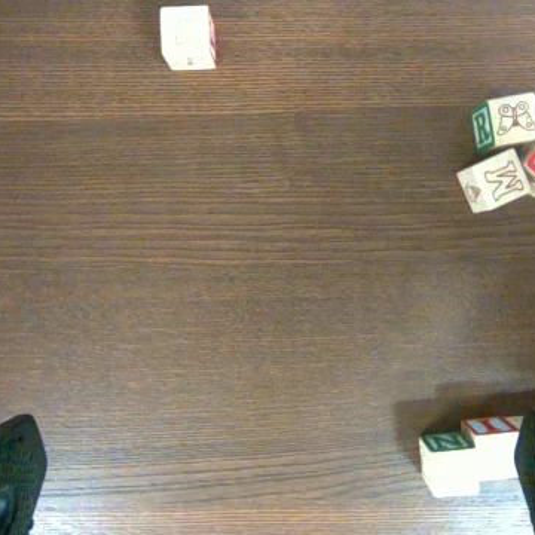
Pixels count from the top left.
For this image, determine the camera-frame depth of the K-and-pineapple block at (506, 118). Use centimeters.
The depth is 30.1 cm.
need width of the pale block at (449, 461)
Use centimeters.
Around 3.3 cm, I'd say.
